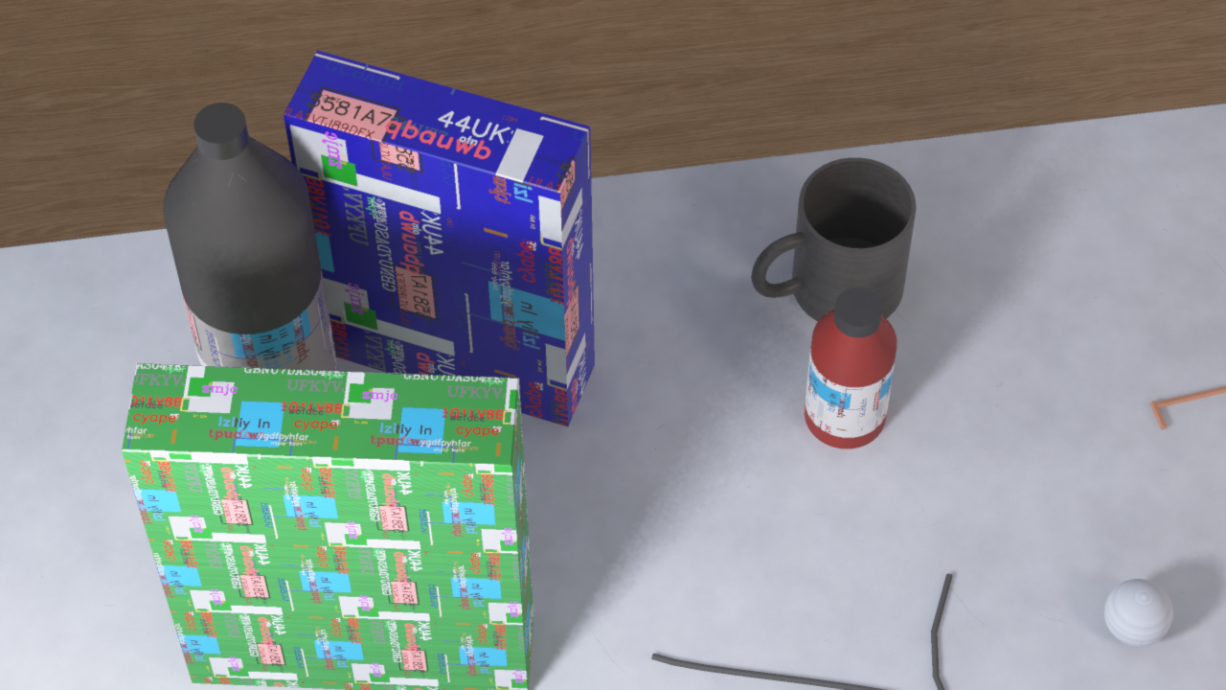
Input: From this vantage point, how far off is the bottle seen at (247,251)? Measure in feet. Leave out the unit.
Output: 5.3
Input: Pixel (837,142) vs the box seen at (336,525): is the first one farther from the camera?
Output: Yes.
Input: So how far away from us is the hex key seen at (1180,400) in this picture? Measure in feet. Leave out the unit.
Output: 6.0
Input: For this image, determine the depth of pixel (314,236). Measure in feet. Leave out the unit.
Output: 5.5
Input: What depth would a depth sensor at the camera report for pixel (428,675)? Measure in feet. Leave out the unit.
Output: 5.5
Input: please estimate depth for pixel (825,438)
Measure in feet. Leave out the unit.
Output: 5.9
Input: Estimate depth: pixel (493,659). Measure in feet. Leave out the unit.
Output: 5.5
